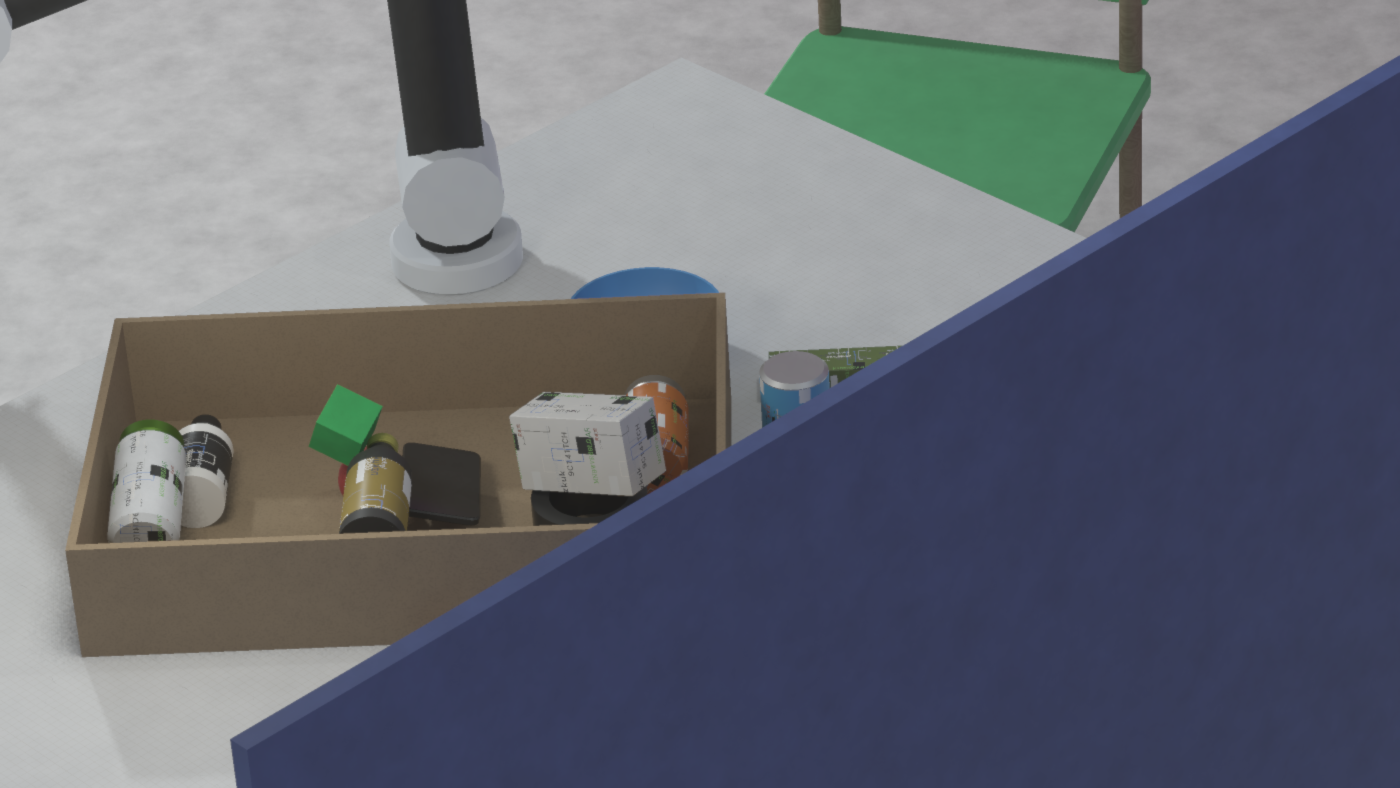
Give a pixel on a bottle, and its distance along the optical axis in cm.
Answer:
(205, 471), 432.1 cm

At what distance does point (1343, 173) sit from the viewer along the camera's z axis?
4134 millimetres

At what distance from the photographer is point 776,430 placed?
369.1 cm

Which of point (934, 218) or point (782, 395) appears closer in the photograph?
point (782, 395)

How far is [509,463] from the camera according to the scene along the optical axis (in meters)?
4.410

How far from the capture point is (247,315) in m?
4.443

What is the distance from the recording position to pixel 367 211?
20.227 feet

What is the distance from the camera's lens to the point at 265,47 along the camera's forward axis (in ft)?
21.583

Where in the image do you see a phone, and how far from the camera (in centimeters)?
[444, 483], 430.9 centimeters

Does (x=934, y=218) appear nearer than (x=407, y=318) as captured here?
No

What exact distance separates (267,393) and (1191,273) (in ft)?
3.243

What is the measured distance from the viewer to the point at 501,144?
630.2 centimetres

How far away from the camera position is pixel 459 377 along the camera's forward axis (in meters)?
4.477

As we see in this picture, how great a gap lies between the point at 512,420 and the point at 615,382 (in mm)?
252

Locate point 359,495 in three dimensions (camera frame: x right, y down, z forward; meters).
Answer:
(-0.313, 0.093, 4.171)

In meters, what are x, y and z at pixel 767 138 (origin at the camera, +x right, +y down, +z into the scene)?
(0.073, -0.278, 4.928)

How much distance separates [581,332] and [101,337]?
5.316 feet

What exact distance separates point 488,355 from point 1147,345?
75.4cm

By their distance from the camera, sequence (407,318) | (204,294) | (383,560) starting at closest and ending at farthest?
(383,560)
(407,318)
(204,294)
